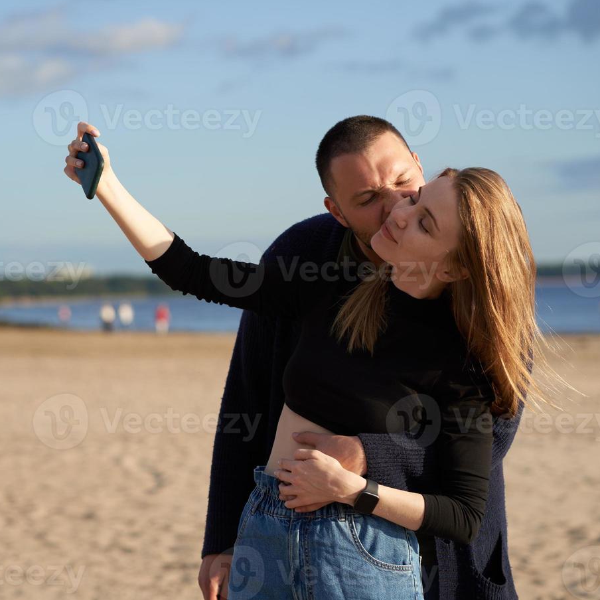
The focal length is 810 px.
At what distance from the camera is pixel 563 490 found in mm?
8229

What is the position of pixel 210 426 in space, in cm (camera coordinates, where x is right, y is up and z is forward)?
(-129, -181, 1169)

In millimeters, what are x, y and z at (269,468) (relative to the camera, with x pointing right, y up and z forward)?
(-85, -476, 2300)

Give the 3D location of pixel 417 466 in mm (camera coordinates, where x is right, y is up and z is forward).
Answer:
(309, -441, 2155)

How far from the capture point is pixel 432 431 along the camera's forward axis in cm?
214

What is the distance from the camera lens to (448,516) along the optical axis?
6.70 feet

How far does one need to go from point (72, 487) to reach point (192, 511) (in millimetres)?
1483

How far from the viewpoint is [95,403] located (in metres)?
13.7

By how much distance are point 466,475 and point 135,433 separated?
9504mm

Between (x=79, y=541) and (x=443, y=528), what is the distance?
205 inches

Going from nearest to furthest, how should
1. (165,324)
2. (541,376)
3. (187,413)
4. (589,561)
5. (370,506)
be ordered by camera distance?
(370,506)
(541,376)
(589,561)
(187,413)
(165,324)

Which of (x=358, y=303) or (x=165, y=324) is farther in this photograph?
(x=165, y=324)

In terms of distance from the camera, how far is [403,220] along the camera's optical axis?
2.17 meters

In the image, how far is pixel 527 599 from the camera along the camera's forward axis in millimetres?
5506

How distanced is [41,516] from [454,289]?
6.07 metres

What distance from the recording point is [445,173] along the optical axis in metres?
2.22

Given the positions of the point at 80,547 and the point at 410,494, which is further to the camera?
the point at 80,547

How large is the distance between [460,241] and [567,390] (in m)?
14.4

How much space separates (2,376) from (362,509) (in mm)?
17259

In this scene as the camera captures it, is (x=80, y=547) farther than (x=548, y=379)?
Yes

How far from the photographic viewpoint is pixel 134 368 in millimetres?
20239

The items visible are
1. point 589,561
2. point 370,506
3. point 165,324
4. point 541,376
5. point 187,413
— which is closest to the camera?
point 370,506

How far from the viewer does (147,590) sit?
562 cm
